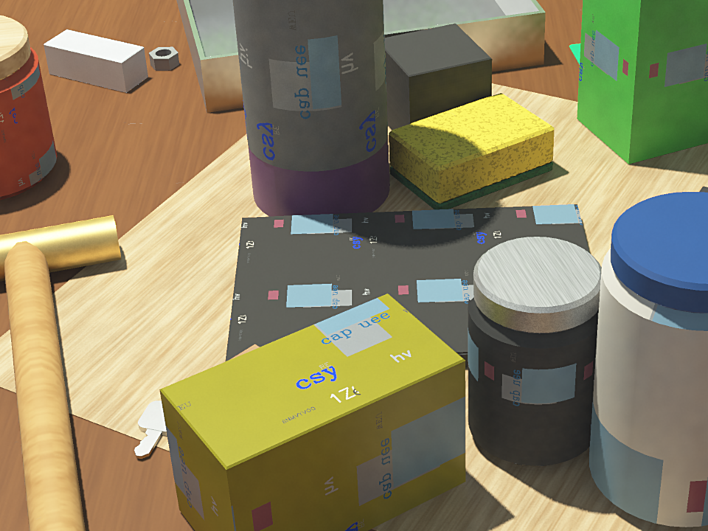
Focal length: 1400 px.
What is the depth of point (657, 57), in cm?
86.9
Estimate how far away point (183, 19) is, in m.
1.098
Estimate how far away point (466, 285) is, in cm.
79.0
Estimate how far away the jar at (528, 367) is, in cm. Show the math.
Real size ≈ 10.9 cm
Endpoints: (523, 464), (537, 237)
Size in the image = √((537 - 523)² + (464 - 237)²) = 227 px
Distance = focal length × real size / size in the image = 1400 × 10.9 / 227 = 67.2 cm
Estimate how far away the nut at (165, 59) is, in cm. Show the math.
Real size ≈ 2.1 cm
Endpoints: (150, 59), (178, 59)
Size in the image = 178 - 150 = 28 px
Distance = focal length × real size / size in the image = 1400 × 2.1 / 28 = 105.0 cm
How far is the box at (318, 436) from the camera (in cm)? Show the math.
Real size ≈ 14.6 cm
Endpoints: (177, 496), (464, 375)
Size in the image = √((464 - 177)² + (496 - 375)²) = 311 px
Distance = focal length × real size / size in the image = 1400 × 14.6 / 311 = 65.7 cm
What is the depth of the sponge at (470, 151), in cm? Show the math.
Real size ≈ 10.3 cm
Endpoints: (395, 178), (550, 124)
Size in the image = √((550 - 395)² + (178 - 124)²) = 164 px
Distance = focal length × real size / size in the image = 1400 × 10.3 / 164 = 87.9 cm
